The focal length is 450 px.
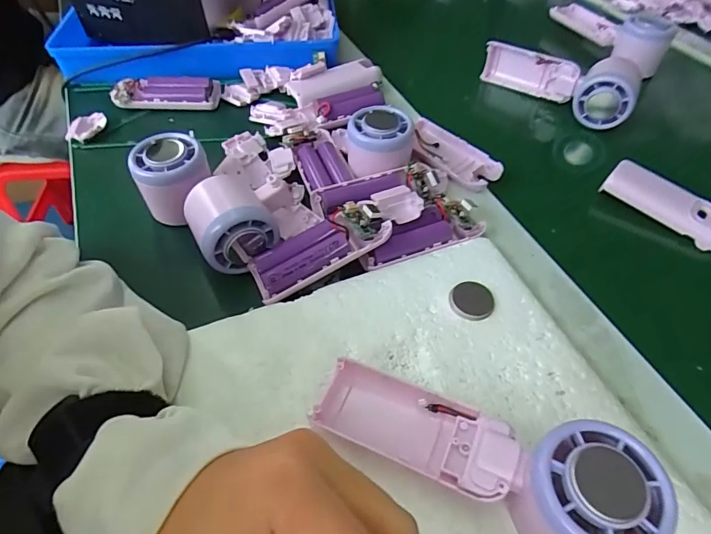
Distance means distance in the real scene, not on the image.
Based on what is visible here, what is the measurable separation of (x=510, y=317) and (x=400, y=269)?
84 mm

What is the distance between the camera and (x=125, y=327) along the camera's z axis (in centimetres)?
24.3

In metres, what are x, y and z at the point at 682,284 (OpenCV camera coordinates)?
(0.284, 0.015, 0.388)

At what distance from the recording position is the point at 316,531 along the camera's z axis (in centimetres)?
15.5

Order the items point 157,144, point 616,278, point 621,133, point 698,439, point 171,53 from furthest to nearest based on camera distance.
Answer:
point 621,133, point 171,53, point 616,278, point 157,144, point 698,439

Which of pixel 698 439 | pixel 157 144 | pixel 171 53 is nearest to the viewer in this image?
pixel 698 439

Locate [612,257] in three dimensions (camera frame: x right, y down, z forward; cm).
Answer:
(22.0, -0.8, 38.3)

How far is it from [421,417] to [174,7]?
0.474 metres

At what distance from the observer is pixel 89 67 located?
1.593 ft

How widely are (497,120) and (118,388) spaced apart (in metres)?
0.517

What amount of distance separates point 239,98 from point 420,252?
277 mm

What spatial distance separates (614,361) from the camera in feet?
0.975

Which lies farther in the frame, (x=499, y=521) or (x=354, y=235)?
(x=354, y=235)

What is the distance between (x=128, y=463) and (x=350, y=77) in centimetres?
42.6

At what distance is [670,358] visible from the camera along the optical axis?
40.6 cm

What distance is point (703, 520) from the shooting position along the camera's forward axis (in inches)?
8.98

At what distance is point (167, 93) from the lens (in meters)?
0.459

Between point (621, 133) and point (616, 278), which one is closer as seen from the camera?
point (616, 278)

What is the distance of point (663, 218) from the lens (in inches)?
14.69

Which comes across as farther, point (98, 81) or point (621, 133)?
point (621, 133)

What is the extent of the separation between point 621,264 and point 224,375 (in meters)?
0.336

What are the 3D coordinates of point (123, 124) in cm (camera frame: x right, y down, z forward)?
(-23.5, -14.5, 45.5)

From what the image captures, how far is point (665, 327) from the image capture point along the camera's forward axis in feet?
1.313
